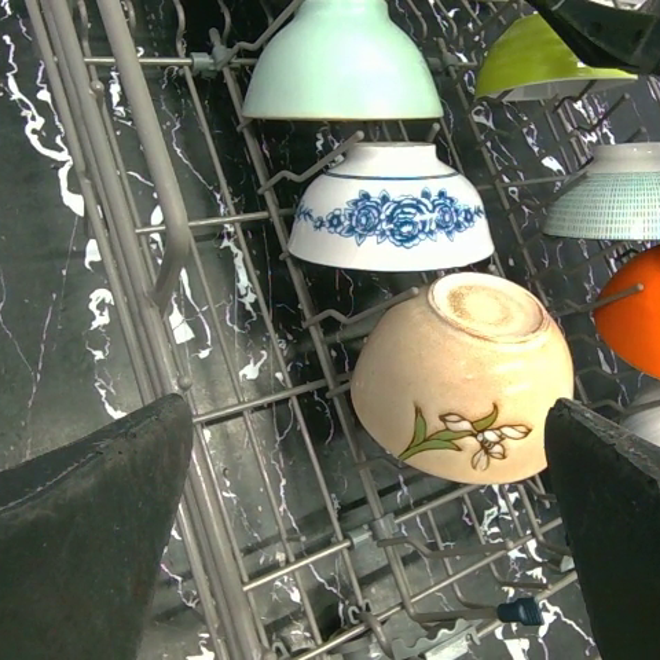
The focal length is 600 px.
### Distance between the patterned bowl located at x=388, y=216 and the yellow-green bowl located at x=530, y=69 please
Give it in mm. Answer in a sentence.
distance from the patterned bowl located at x=388, y=216 to the yellow-green bowl located at x=530, y=69 is roughly 184mm

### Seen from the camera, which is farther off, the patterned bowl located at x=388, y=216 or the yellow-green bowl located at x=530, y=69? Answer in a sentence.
Between the patterned bowl located at x=388, y=216 and the yellow-green bowl located at x=530, y=69, the one lying at greater depth is the yellow-green bowl.

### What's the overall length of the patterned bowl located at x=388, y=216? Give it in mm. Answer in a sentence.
The maximum extent of the patterned bowl located at x=388, y=216 is roughly 97mm.

